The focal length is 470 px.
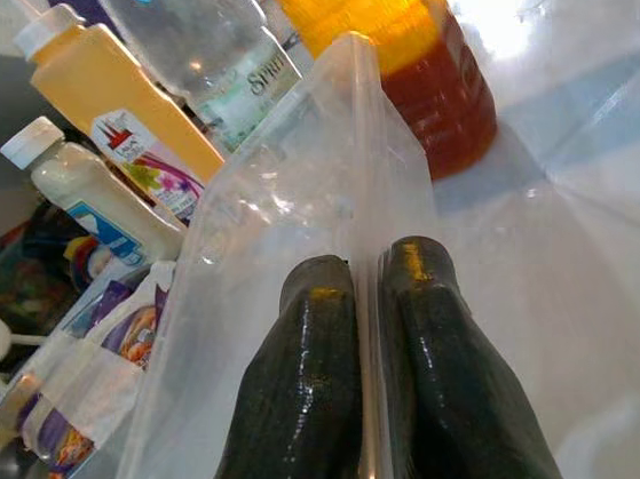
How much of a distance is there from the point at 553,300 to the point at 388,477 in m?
0.090

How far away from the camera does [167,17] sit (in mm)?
207

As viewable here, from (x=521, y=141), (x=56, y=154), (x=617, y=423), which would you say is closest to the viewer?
(x=617, y=423)

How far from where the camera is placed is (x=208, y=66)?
8.46 inches

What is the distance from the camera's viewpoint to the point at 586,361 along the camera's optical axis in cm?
11.7

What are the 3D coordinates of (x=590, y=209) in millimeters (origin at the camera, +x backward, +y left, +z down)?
(-150, -89, -10)

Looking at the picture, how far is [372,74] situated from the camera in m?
0.155

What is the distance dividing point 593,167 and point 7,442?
0.340 metres

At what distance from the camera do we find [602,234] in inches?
5.51

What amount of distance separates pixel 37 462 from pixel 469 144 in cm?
27.0

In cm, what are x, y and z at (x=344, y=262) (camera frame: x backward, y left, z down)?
(-8.9, -0.5, 0.4)

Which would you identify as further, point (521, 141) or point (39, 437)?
point (39, 437)

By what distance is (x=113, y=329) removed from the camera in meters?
0.258

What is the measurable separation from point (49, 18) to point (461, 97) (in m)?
0.208

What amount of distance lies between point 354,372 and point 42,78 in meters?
0.258

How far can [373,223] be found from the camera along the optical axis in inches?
4.18

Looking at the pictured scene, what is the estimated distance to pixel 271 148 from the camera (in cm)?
22.0

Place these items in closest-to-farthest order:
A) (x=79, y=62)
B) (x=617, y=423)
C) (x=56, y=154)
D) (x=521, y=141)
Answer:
(x=617, y=423)
(x=521, y=141)
(x=79, y=62)
(x=56, y=154)

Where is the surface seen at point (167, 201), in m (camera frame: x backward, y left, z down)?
(-0.274, 0.089, -0.022)

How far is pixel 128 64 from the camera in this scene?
0.839ft

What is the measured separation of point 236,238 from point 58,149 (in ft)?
0.573

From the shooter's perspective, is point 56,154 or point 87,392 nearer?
point 87,392

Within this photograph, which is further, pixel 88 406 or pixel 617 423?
pixel 88 406
